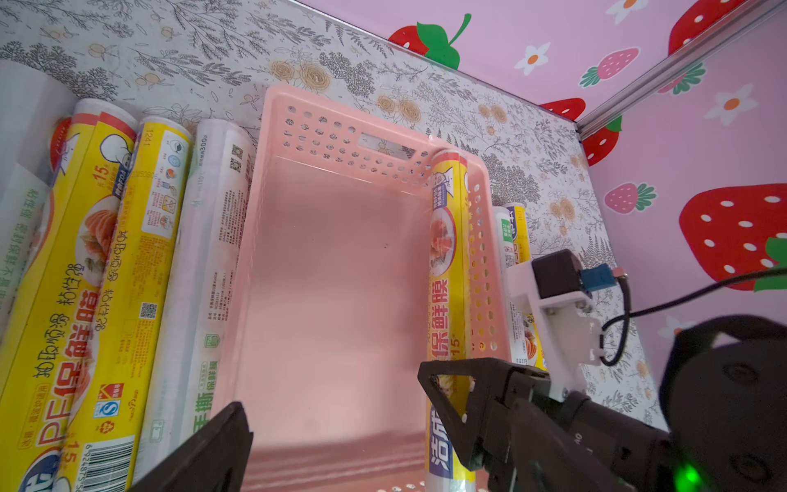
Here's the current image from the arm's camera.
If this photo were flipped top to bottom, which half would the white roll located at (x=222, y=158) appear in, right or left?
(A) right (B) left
B
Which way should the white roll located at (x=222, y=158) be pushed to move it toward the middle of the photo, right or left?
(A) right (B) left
A
